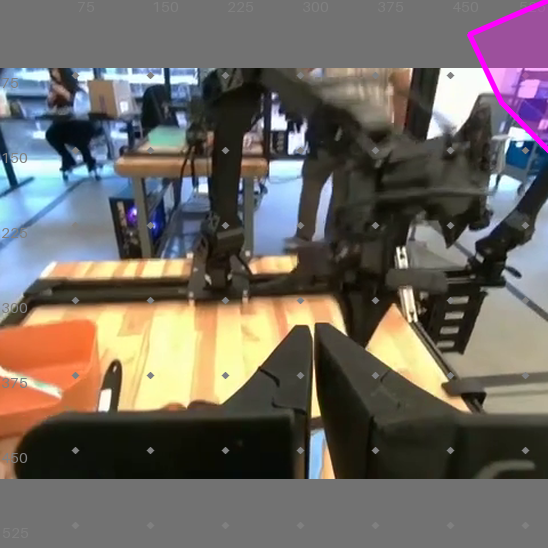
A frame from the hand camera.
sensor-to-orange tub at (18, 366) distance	56.0 centimetres
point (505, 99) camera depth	348.5 centimetres
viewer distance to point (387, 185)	37.2 centimetres
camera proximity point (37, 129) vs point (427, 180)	point (427, 180)
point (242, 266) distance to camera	79.5 centimetres
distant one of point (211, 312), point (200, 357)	point (211, 312)
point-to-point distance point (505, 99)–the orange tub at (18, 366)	431.5 centimetres
